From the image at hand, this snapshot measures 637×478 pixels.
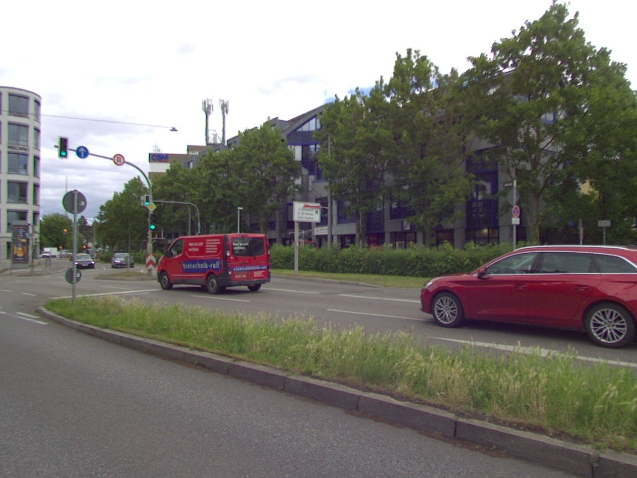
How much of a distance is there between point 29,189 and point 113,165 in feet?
148

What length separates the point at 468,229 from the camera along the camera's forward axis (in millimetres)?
35257

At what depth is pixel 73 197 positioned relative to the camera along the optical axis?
13.1 metres

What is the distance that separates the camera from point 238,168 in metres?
50.1

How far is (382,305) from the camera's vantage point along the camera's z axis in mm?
13922

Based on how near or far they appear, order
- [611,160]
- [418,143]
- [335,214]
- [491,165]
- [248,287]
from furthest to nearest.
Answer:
[335,214] > [418,143] > [491,165] > [611,160] > [248,287]

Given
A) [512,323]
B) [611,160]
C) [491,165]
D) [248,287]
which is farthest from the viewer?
[491,165]

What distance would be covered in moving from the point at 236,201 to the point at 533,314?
46165mm

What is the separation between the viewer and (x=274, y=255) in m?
16.7

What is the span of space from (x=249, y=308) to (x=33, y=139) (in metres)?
61.0

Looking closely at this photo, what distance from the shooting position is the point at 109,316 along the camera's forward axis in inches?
437

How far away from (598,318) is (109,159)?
76.2ft

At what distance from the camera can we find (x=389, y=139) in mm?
31026

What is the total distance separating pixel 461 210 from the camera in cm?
3540

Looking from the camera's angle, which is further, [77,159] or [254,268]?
[77,159]

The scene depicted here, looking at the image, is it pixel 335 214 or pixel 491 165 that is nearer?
pixel 491 165

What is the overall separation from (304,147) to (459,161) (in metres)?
30.1

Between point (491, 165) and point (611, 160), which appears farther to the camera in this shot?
point (491, 165)

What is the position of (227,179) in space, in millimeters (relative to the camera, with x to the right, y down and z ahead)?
(-10490, -6691, 58475)

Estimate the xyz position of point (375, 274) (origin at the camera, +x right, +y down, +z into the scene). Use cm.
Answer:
(308, 182, 2673)

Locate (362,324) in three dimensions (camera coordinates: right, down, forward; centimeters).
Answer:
(90, 170, 1026)

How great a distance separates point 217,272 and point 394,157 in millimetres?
18895

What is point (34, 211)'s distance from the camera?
207ft
